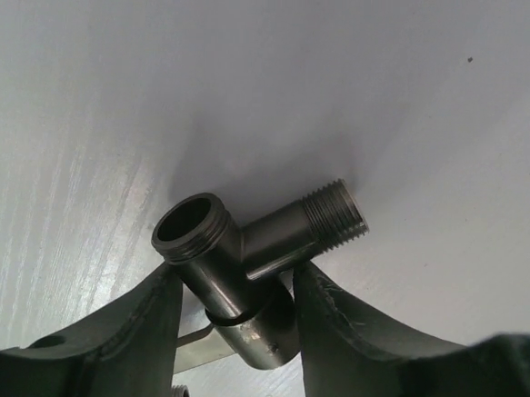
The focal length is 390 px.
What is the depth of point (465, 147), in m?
0.124
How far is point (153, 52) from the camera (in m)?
0.105
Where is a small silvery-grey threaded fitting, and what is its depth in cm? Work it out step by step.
Location: (335, 217)
Edges: (320, 188), (345, 242)
Apparent size = sqrt((345 - 320)^2 + (242 - 188)^2) = 60 px
Real size: about 1.9 cm
Depth = focal length * real size / apparent size = 390 * 1.9 / 60 = 12.3 cm
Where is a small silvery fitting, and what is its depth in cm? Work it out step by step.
Location: (227, 259)
Edges: (204, 304), (349, 195)
Apparent size = sqrt((349 - 204)^2 + (304 - 195)^2) = 181 px
Real size: about 5.9 cm
Depth = focal length * real size / apparent size = 390 * 5.9 / 181 = 12.7 cm
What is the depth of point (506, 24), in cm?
10.3
